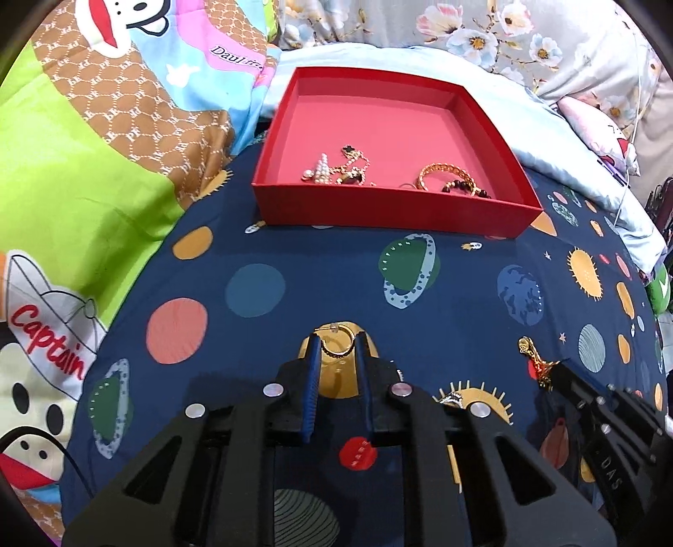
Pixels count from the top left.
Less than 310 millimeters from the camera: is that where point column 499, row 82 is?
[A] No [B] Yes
[A]
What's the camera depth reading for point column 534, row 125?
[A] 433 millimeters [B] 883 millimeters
[A]
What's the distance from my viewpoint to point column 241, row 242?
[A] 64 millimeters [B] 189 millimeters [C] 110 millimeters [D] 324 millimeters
[B]
